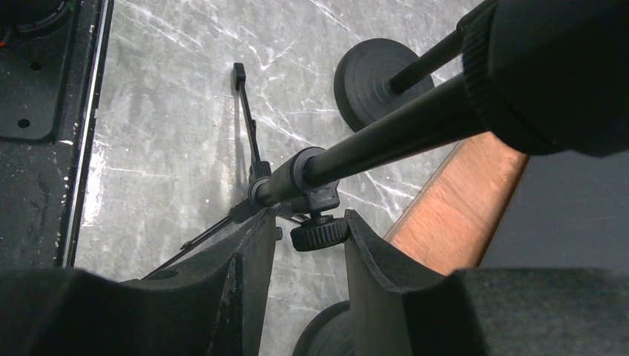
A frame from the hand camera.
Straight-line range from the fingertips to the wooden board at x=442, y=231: 20.4 cm.
